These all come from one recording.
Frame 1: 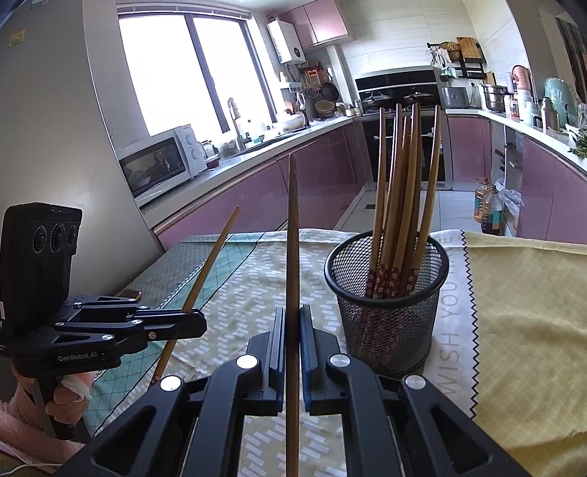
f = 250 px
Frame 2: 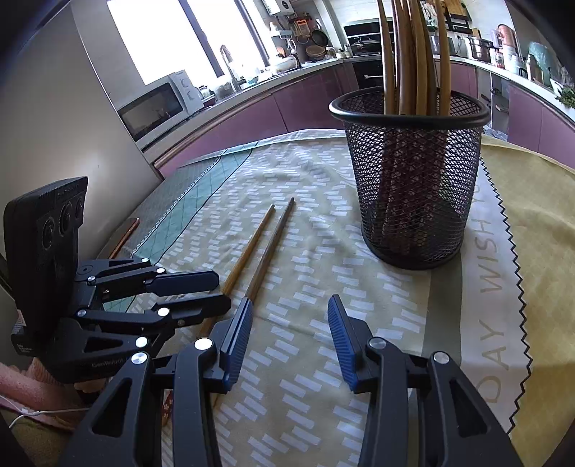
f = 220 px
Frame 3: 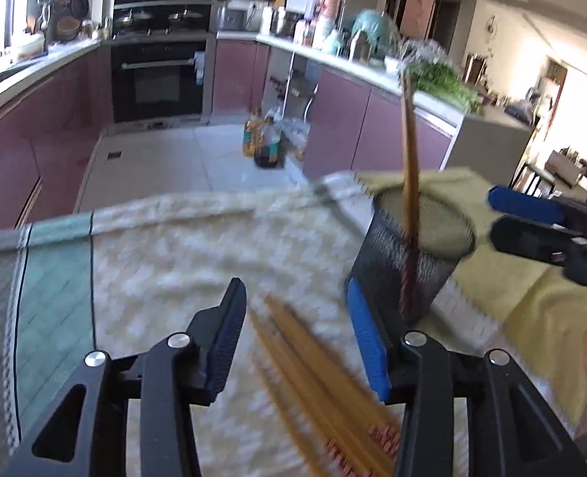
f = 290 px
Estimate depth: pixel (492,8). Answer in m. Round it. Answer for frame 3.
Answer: 2.7 meters
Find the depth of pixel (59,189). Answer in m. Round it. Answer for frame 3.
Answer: 1.0 meters
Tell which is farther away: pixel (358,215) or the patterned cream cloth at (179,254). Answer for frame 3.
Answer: pixel (358,215)
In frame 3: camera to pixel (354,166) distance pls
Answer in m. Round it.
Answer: 1.2 meters
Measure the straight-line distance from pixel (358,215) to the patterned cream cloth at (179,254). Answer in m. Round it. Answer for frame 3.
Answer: 0.2 meters
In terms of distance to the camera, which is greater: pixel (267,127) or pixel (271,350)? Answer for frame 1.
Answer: pixel (267,127)
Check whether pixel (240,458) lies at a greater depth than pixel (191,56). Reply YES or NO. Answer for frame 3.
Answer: NO
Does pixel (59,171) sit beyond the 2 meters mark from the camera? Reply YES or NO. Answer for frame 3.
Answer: NO
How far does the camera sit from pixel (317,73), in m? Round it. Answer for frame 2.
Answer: 1.3 meters
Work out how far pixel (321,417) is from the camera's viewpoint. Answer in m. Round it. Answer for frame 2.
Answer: 0.1 meters
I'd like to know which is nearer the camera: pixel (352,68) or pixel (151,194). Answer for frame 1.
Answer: pixel (151,194)
